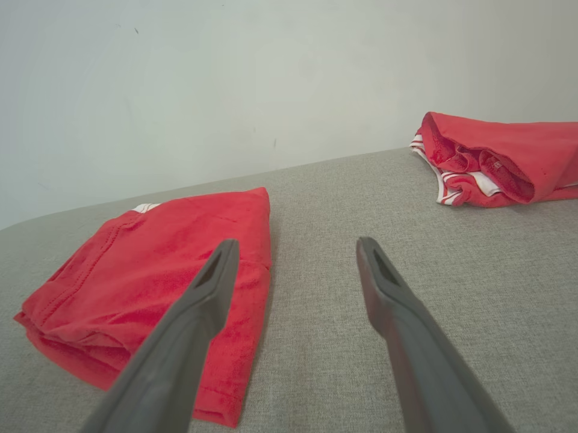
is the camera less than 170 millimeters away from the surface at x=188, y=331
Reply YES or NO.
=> YES
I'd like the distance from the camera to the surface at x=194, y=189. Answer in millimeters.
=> 474 millimeters
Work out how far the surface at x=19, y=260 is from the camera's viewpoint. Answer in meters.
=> 0.382 meters
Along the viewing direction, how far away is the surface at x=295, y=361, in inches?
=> 6.8 inches
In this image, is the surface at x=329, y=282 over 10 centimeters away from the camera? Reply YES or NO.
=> YES
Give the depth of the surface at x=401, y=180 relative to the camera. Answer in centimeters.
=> 32.8 centimeters
